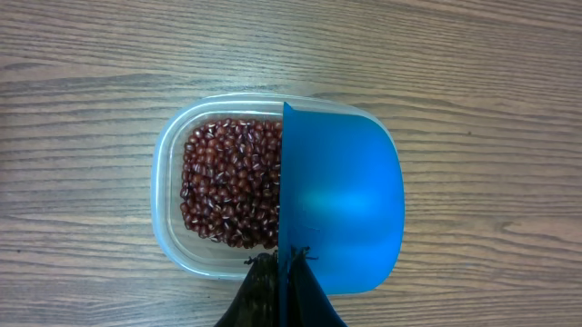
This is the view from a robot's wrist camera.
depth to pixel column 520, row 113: 29.9 centimetres
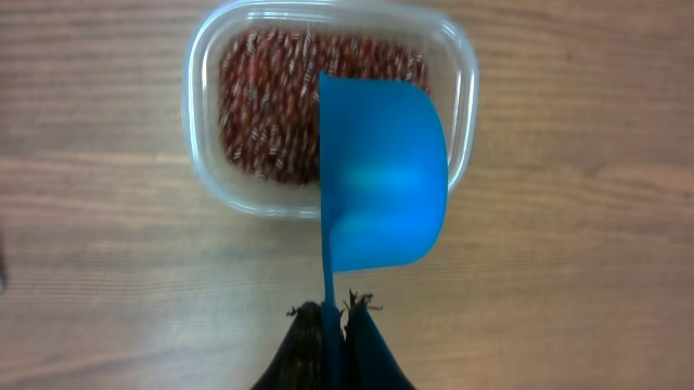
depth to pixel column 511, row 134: 29.0 centimetres
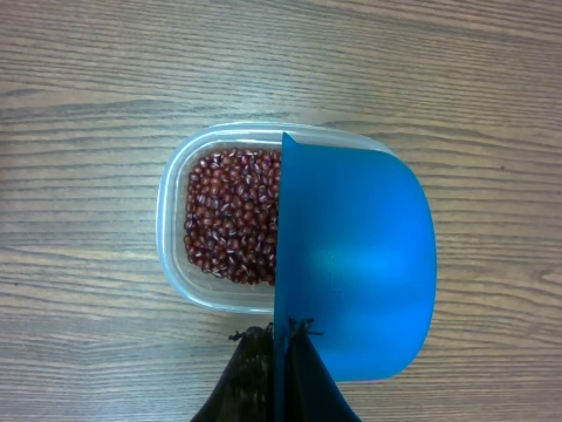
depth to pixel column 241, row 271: 26.1 centimetres
